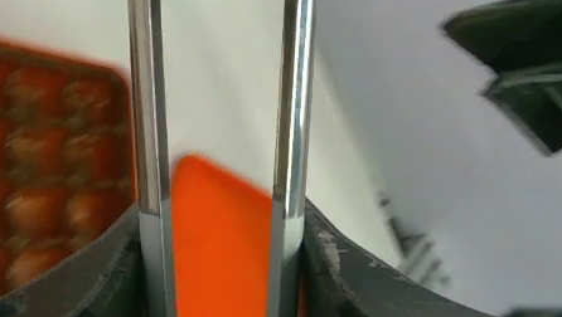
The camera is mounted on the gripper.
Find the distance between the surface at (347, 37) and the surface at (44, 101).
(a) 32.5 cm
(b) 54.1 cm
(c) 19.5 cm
(b) 54.1 cm
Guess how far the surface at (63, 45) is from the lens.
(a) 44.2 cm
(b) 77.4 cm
(a) 44.2 cm
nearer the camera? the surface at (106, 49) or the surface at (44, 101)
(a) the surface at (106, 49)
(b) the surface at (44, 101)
(b) the surface at (44, 101)
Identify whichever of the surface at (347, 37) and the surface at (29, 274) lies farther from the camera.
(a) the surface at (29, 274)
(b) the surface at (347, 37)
(b) the surface at (347, 37)
